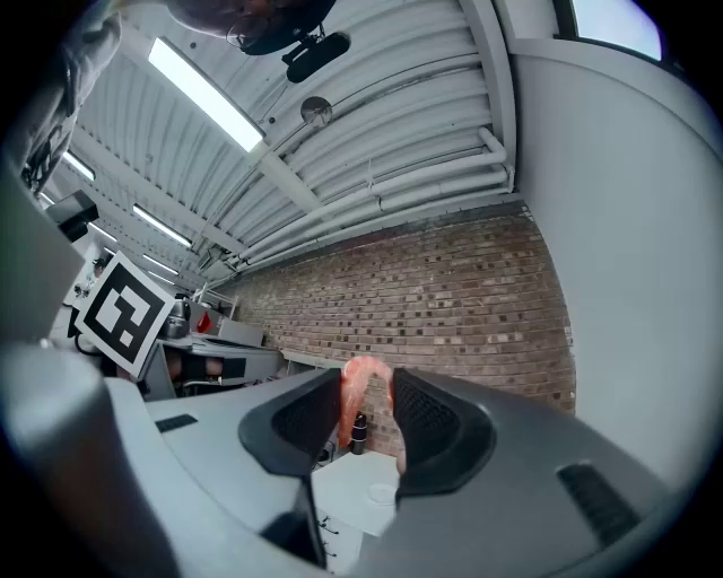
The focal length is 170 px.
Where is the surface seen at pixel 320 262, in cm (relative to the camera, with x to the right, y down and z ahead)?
(-50.7, -27.2, 182.4)

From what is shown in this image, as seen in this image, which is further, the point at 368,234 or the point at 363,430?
the point at 368,234

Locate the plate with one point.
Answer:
[382,492]

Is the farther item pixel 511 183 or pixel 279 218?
pixel 279 218

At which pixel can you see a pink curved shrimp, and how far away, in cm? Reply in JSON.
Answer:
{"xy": [358, 393], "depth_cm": 10.1}

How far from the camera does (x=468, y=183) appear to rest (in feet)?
3.17

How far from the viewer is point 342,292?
148.5 cm

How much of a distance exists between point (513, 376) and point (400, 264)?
3.449 ft

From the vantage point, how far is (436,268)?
45.83 inches

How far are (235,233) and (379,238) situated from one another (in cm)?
237.8

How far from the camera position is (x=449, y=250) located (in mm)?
1169

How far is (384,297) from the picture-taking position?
127.2 centimetres

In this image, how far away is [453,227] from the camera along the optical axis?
4.011 feet

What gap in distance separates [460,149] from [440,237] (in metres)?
0.78

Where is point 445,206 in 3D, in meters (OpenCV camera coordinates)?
(0.676, -0.697, 1.312)

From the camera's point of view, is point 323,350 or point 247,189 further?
point 247,189

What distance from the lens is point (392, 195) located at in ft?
4.09

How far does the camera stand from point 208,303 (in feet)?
6.52

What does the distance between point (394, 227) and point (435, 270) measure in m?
0.60
